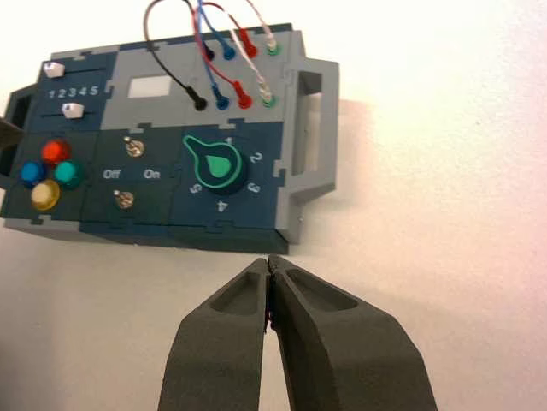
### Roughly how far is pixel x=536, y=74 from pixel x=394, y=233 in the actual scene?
21 centimetres

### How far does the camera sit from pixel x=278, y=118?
33 centimetres

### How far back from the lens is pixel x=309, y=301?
10 centimetres

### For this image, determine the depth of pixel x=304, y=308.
9 centimetres

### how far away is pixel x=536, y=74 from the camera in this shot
38 centimetres

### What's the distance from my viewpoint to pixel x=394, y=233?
36 centimetres

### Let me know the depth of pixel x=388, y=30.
43 centimetres

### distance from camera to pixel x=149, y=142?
35 centimetres

